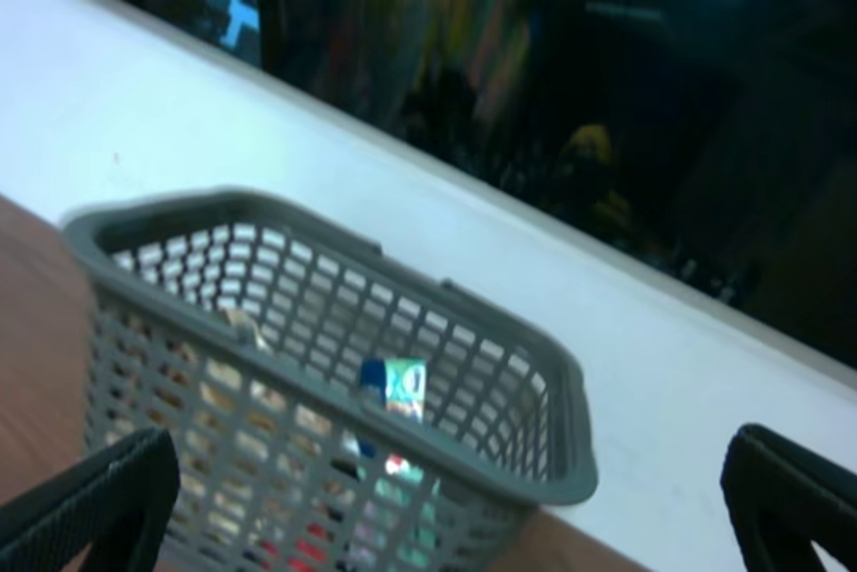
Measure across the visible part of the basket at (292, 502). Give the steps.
Physical span ≈ 43.6 cm
Edges: (88, 380), (581, 380)
Span in the image = 581 - 88 = 493 px
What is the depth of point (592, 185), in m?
0.68
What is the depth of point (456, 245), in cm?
70.8
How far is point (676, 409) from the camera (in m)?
0.69
